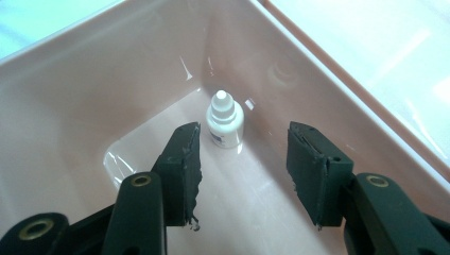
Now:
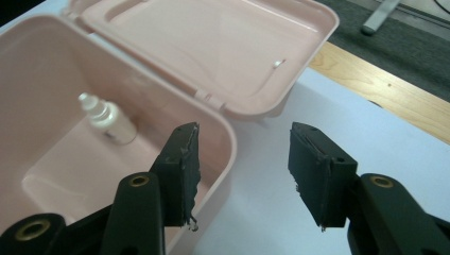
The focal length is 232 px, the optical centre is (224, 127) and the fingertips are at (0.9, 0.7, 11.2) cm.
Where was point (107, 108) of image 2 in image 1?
[235, 112]
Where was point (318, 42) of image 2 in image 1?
out of view
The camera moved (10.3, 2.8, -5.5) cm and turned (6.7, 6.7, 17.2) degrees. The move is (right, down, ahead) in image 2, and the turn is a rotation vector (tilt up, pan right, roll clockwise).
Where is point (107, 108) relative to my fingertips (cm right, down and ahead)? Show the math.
Match in image 1: (235, 112)
Lens distortion: small
Corrected for the turn = (235, 112) rotated by (-6.7, -6.7, -17.2) degrees = (207, 140)
Parallax in x = 207 − 107 = 100 px
Pixels from centre = 207 − 224 = -17 px
Depth = (focal length × move right − pixels from centre × move ahead) ÷ parallax = (232 × 10.3 − (-17) × (-5.5)) ÷ 100 = (2389.6 − 93.5) ÷ 100 = 2296.1 ÷ 100 = 23.0 cm
Right of the camera = (x − centre x) × depth ÷ focal length = (107 − 224) × 23.0 ÷ 232 = -11.6 cm
Down from the camera = (y − centre y) × depth ÷ focal length = (108 − 127) × 23.0 ÷ 232 = -1.9 cm
From the fingertips = (right, down, depth) − fingertips = (-11.6, -1.9, 23.0) − (0.9, 0.7, 11.2) = (-12.5, -2.6, 11.8) cm
Between the fingers? no
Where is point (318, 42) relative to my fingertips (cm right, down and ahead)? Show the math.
Match in image 1: out of view, so can't triangulate
Depth by eye ≈ 21.3 cm
Right of the camera = (x − centre x) × depth ÷ focal length = (318 − 224) × 21.3 ÷ 232 = 8.6 cm
Down from the camera = (y − centre y) × depth ÷ focal length = (42 − 127) × 21.3 ÷ 232 = -7.8 cm
From the fingertips = (right, down, depth) − fingertips = (8.6, -7.8, 21.3) − (0.9, 0.7, 11.2) = (7.7, -8.5, 10.1) cm
Between the fingers? no
